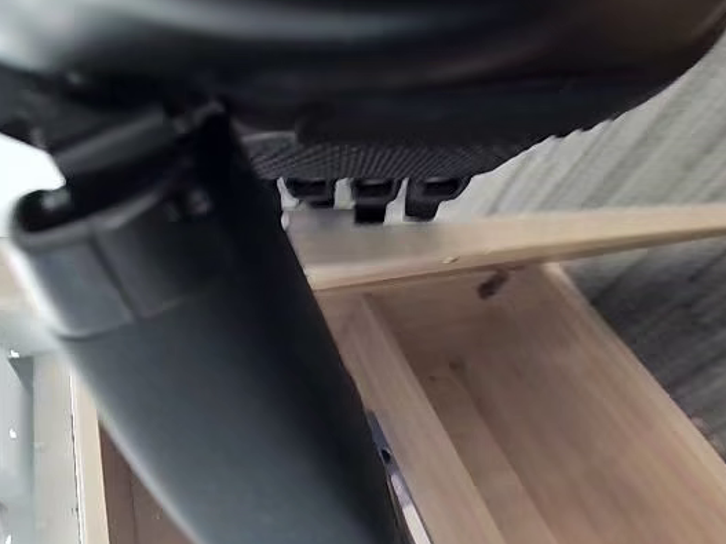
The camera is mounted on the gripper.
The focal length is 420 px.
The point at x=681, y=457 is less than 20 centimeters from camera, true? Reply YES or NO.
NO
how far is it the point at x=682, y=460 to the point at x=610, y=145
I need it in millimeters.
Around 499 millimeters, point to point.
